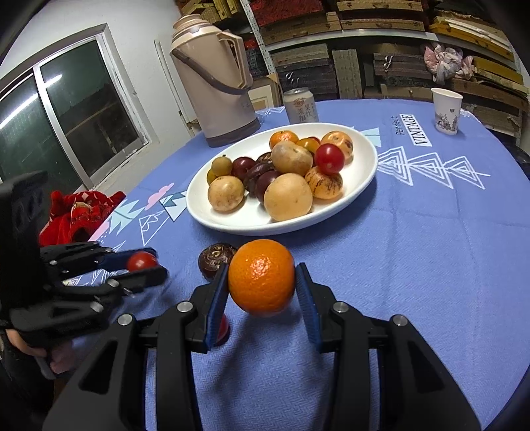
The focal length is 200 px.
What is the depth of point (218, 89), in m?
0.382
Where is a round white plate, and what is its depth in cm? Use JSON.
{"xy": [245, 220], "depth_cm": 22.8}
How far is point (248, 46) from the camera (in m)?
1.149
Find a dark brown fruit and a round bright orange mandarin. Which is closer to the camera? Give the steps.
Dark brown fruit: pixel (219, 253), depth ≈ 18.3 cm
Round bright orange mandarin: pixel (262, 267), depth ≈ 10.1 cm
Comparison: 10.1 < 18.3
Answer: round bright orange mandarin
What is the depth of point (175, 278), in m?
0.204
